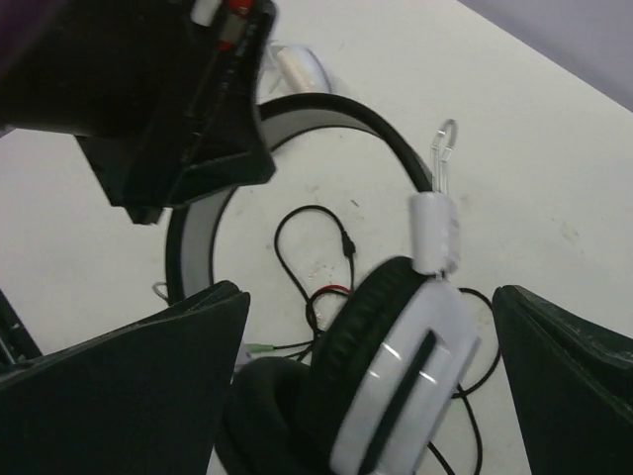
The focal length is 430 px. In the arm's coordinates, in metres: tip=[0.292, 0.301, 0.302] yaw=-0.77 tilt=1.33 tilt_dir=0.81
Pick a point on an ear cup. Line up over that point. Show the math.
Ear cup: at (378, 301)
Going straight down, the gripper lands at: (369, 301)
Offset right in the picture ≈ 0.003 m
Offset up in the picture ≈ 0.000 m
Picture right, in the arm's axes = (cos(yaw), sin(yaw)) = (cos(-0.77), sin(-0.77)) = (0.718, -0.696)
Picture up, in the arm's axes = (-sin(yaw), cos(yaw)) = (0.696, 0.718)
Move = offset right × picture right + offset up × picture up = 0.003 × (0.718, -0.696) + 0.000 × (0.696, 0.718) = (0.002, -0.002) m
New position = tip + move = (0.292, 0.301) + (0.002, -0.002) = (0.294, 0.299) m
Distance to move = √(0.002² + (-0.002)²) = 0.003 m
Lined up before moving (within 0.02 m)? 0.003 < 0.02, so yes
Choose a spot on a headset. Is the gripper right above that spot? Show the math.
Headset: at (340, 416)
Going straight down, the gripper lands at: (369, 301)
Offset right in the picture ≈ -0.011 m
Offset up in the picture ≈ -0.039 m
Picture right, in the arm's axes = (cos(yaw), sin(yaw)) = (cos(-0.77), sin(-0.77)) = (0.718, -0.696)
Picture up, in the arm's axes = (-sin(yaw), cos(yaw)) = (0.696, 0.718)
Move = offset right × picture right + offset up × picture up = -0.011 × (0.718, -0.696) + (-0.039) × (0.696, 0.718) = (-0.035, -0.020) m
New position = tip + move = (0.292, 0.301) + (-0.035, -0.020) = (0.257, 0.281) m
Distance to move = √((-0.035)² + (-0.020)²) = 0.040 m
Lined up (within 0.02 m)? 0.040 ≥ 0.02, so no
